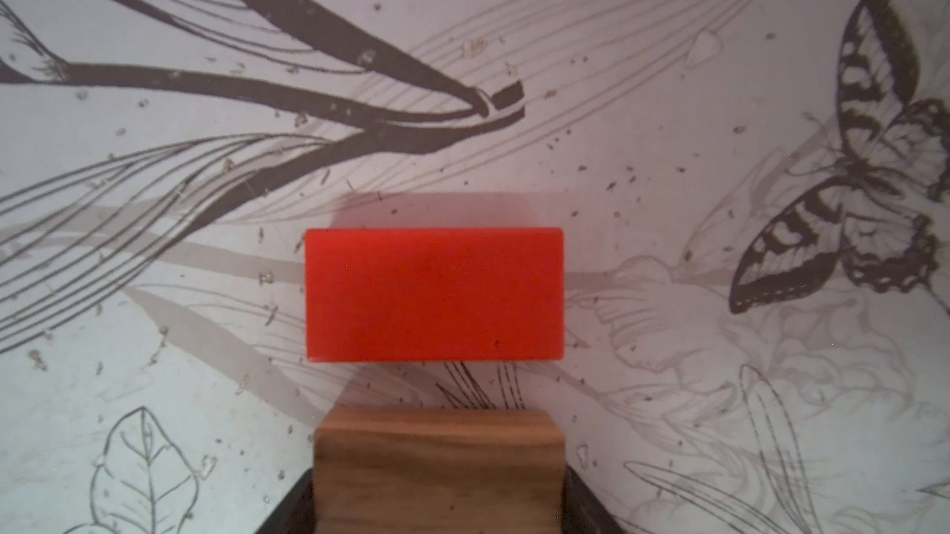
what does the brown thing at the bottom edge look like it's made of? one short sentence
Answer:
It looks like it's made of wood.
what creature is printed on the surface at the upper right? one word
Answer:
Butterfly
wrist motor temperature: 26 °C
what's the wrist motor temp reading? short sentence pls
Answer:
The wrist motor temperature is 26 °C.
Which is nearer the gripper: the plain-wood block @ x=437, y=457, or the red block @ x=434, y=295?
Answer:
The nearer one: the plain-wood block.
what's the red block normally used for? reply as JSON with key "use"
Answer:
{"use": "stacking or building"}
